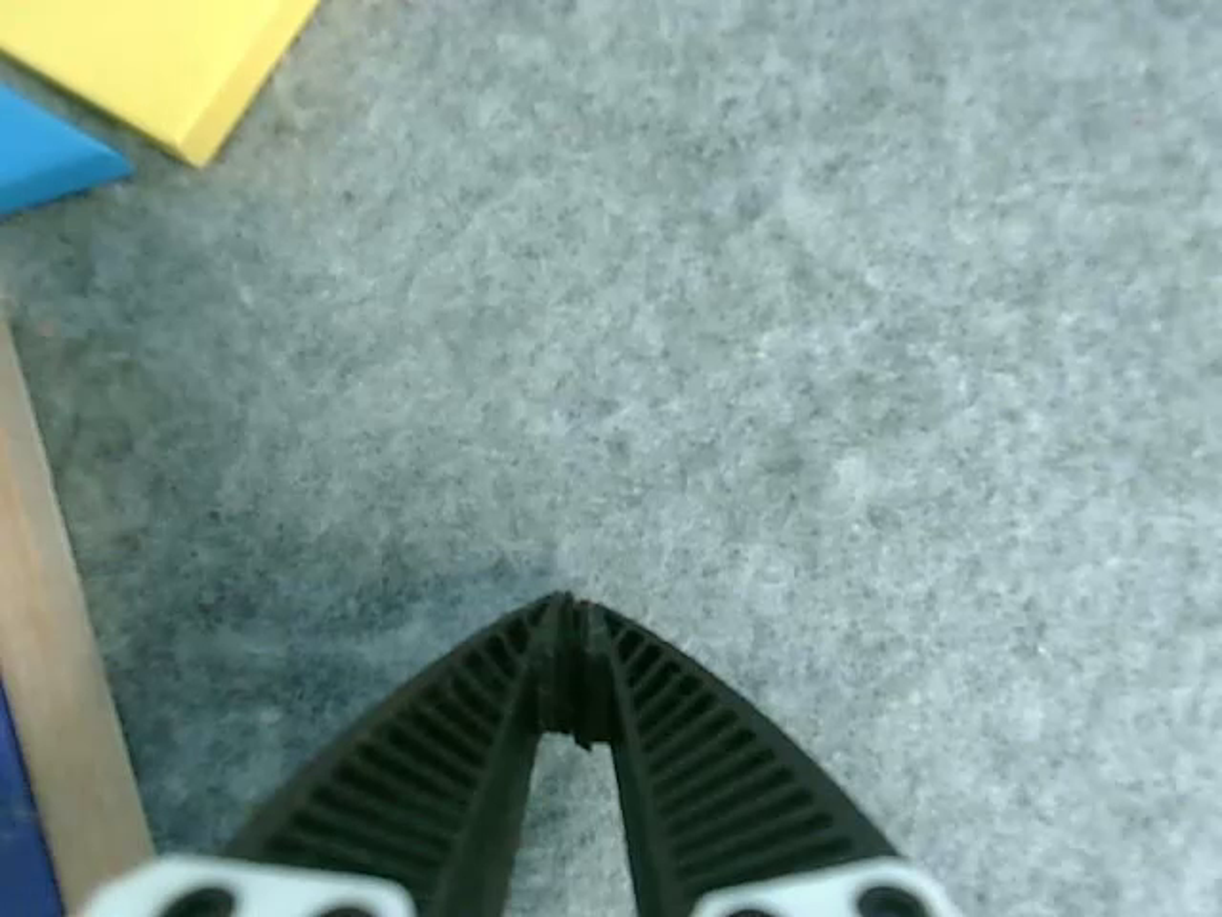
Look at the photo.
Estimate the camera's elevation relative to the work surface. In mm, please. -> 138
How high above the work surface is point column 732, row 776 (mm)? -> 45
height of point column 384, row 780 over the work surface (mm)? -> 50
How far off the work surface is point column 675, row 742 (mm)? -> 41
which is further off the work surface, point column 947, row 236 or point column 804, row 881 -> point column 804, row 881
